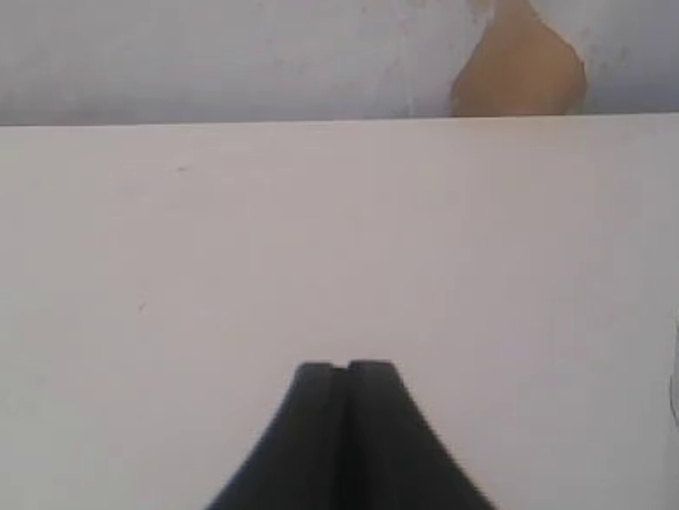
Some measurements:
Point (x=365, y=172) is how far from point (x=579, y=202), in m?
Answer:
0.129 metres
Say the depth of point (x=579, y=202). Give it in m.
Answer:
0.490 metres
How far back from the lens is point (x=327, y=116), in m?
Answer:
0.639 metres
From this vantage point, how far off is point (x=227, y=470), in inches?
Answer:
12.8 inches
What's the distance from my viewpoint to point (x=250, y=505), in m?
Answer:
0.081 metres
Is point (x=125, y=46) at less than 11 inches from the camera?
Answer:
No
